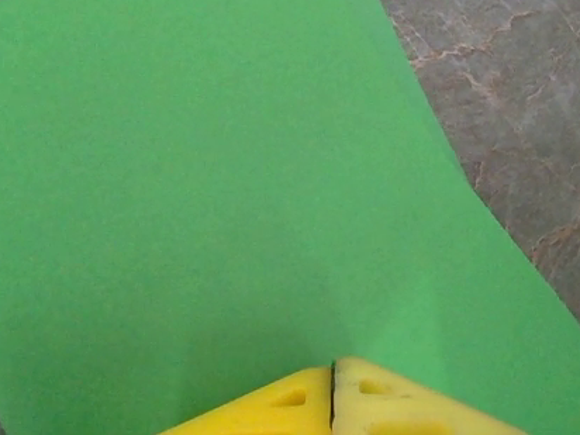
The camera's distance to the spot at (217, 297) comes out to 0.10 meters.
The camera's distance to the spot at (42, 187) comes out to 0.09 meters.
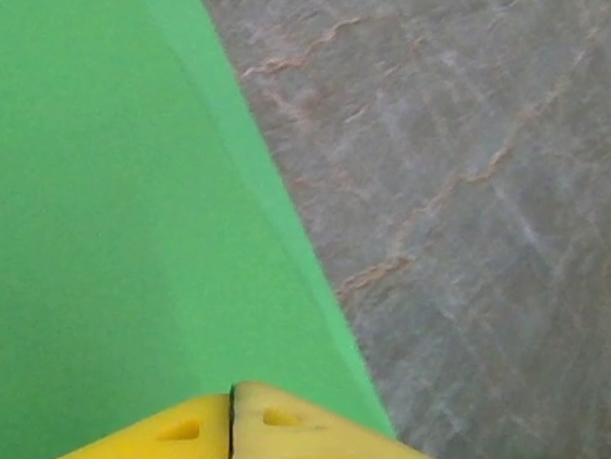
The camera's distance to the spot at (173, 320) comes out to 0.13 meters.
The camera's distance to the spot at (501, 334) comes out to 0.18 meters.
